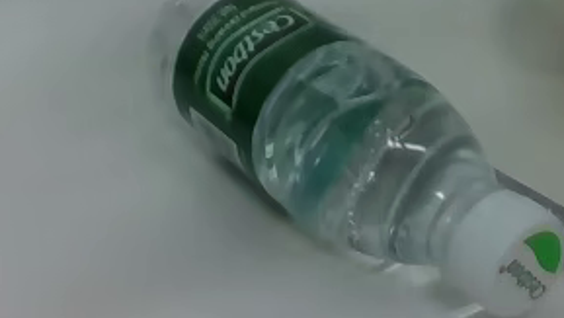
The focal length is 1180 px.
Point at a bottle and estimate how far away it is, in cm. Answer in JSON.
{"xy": [344, 135], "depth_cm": 35.4}
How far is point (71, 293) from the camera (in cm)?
37.5
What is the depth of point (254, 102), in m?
0.38
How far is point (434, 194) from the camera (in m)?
0.34
